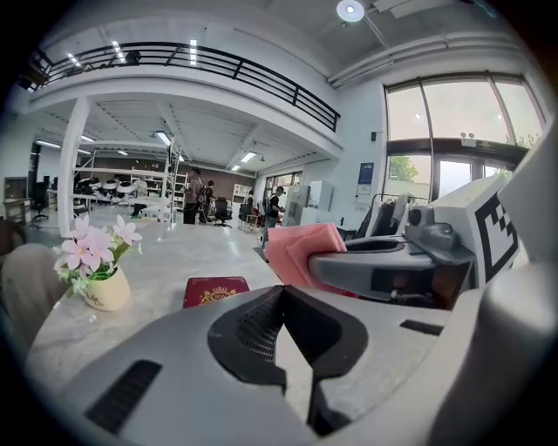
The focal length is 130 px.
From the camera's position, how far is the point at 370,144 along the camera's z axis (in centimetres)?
220.7

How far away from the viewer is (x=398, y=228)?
1581mm

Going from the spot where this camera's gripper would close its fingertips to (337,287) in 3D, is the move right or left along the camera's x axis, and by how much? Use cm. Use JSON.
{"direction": "right", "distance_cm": 4.5}

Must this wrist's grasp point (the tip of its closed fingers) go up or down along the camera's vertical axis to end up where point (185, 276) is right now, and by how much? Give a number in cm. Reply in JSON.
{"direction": "down", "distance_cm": 12.5}

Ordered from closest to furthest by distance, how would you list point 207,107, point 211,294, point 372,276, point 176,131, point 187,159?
point 372,276 < point 211,294 < point 207,107 < point 176,131 < point 187,159

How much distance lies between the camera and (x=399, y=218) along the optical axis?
5.338ft

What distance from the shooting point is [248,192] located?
5318 mm

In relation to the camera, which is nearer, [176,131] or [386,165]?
[386,165]

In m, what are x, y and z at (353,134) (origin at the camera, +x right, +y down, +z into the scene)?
(1.740, -2.056, 2.534)

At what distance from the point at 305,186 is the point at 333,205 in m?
0.84

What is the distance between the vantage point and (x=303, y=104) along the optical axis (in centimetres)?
235.1

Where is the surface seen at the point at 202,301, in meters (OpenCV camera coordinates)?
(-0.167, 0.175, 0.236)

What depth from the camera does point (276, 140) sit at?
314.2 centimetres

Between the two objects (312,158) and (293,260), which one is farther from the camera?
(312,158)

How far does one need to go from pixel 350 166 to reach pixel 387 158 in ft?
2.70

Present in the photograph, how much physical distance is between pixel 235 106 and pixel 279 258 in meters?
2.47

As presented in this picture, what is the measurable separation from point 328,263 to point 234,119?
3354 mm

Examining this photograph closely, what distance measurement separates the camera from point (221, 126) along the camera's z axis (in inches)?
104.16

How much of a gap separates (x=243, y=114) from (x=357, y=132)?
250.6 centimetres

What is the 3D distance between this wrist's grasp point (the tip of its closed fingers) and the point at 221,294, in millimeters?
252

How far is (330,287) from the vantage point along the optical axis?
0.11 metres

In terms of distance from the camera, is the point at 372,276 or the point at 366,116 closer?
the point at 372,276

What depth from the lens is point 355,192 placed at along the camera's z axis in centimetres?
253.8

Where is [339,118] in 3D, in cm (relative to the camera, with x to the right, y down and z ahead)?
(161.5, -280.1, 283.1)

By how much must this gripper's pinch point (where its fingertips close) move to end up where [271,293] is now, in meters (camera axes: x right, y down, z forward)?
(-0.014, 0.003, -0.016)

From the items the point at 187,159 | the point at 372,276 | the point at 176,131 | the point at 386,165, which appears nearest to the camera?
the point at 372,276

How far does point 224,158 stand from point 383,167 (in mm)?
5226
